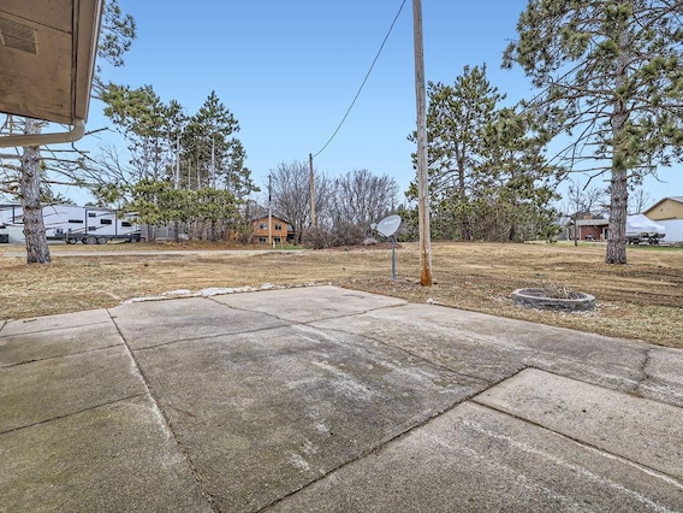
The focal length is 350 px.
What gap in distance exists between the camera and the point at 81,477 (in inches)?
56.6

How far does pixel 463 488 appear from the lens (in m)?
1.38

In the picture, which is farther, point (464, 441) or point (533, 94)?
point (533, 94)

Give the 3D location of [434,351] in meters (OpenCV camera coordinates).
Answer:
(0.82, 0.84, 3.09)

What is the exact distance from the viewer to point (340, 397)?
218 centimetres

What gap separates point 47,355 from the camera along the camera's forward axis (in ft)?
9.64

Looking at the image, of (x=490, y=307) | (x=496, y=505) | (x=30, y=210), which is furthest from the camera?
(x=30, y=210)

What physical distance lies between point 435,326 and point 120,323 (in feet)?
11.8

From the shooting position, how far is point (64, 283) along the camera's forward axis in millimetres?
7456

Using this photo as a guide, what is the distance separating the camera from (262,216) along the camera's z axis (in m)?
35.9

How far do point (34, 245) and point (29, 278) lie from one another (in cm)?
313

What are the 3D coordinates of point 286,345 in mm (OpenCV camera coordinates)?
(-511, 826, 3256)

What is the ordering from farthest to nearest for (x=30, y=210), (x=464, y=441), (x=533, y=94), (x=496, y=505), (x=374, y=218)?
(x=374, y=218), (x=30, y=210), (x=533, y=94), (x=464, y=441), (x=496, y=505)

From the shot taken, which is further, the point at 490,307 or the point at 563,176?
the point at 563,176

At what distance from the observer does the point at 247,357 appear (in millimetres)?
2917

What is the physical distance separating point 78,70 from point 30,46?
0.40 meters

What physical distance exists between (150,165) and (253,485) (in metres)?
31.0

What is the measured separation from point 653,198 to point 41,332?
2379 inches

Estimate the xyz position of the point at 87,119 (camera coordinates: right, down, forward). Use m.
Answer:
(-3.20, -1.72, 4.38)

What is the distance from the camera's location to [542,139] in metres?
7.91

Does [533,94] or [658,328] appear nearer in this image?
[658,328]

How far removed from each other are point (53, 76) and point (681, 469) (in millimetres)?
5330

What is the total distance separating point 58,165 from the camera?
908cm
